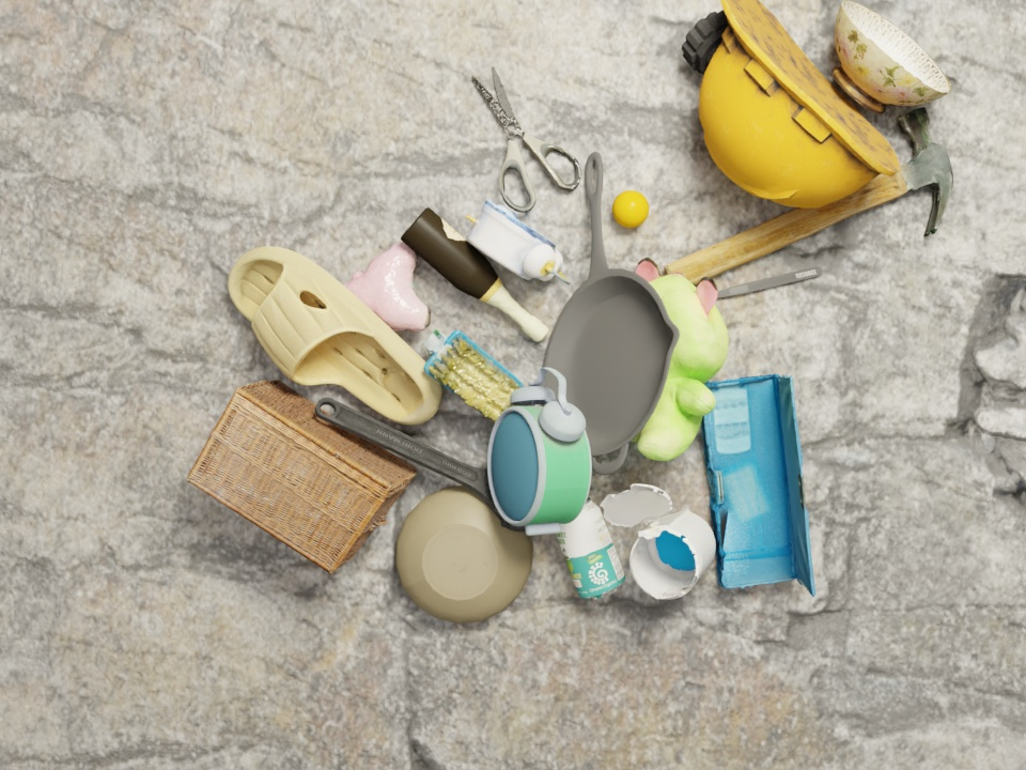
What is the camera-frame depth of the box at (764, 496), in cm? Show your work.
Edges: (744, 378), (767, 583)
Actual span parallel to the image plane: about 21.9 cm
Span in pixels = sqrt((767 - 744)^2 + (583 - 378)^2) = 206 px
Focal length: about 980 px
Distance = focal length * actual span / span in pixels = 980 * 21.9 / 206 = 104.2 cm
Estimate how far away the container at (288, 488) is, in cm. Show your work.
Edges: (220, 417), (383, 523)
Actual span parallel to the image plane: about 20.3 cm
Span in pixels = sqrt((383 - 220)^2 + (523 - 417)^2) = 194 px
Distance = focal length * actual span / span in pixels = 980 * 20.3 / 194 = 102.5 cm
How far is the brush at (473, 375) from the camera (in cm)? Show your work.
Edges: (428, 339), (509, 403)
Actual span parallel to the image plane: about 11.1 cm
Span in pixels = sqrt((509 - 428)^2 + (403 - 339)^2) = 103 px
Distance = focal length * actual span / span in pixels = 980 * 11.1 / 103 = 105.6 cm
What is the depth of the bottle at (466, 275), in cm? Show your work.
Edges: (413, 222), (545, 339)
Actual span parallel to the image plane: about 18.9 cm
Span in pixels = sqrt((545 - 413)^2 + (339 - 222)^2) = 176 px
Distance = focal length * actual span / span in pixels = 980 * 18.9 / 176 = 105.2 cm
